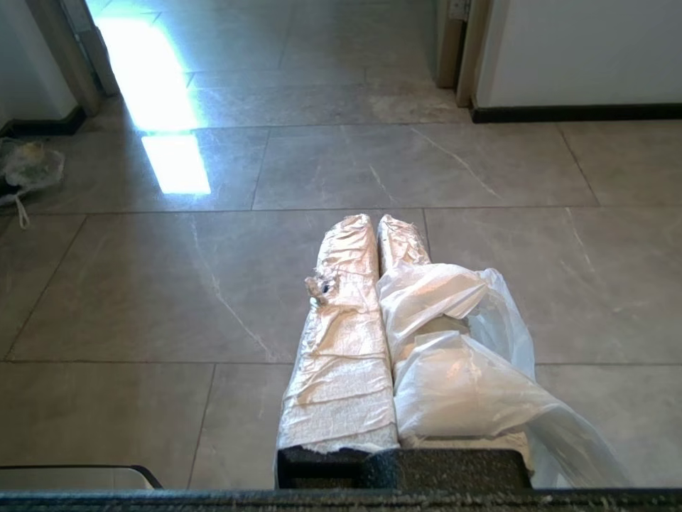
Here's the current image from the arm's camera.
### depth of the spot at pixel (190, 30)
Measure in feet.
6.3ft

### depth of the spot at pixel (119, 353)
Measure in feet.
2.8ft

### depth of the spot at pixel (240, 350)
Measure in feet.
2.8ft

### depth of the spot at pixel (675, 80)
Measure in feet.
4.1ft

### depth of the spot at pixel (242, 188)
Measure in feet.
3.9ft

